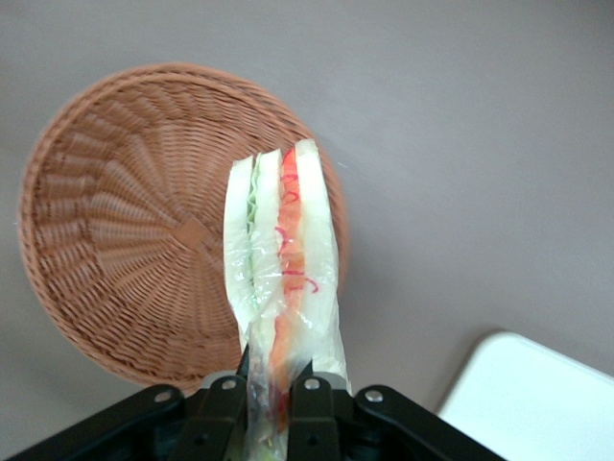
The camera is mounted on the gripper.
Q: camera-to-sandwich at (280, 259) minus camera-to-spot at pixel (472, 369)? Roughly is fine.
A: Roughly -241 mm.
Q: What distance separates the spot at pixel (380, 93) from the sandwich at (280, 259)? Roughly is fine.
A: Close to 261 mm.
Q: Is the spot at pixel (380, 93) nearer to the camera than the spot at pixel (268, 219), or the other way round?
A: That would be the spot at pixel (268, 219).
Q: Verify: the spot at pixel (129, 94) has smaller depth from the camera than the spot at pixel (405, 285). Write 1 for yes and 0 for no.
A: 1
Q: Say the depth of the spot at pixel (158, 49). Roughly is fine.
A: About 353 mm.
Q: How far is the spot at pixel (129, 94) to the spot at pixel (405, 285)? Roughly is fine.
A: Estimated: 310 mm.
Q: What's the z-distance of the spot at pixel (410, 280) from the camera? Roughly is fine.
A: 380 mm or so.
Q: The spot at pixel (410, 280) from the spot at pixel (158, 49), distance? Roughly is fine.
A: Around 334 mm.
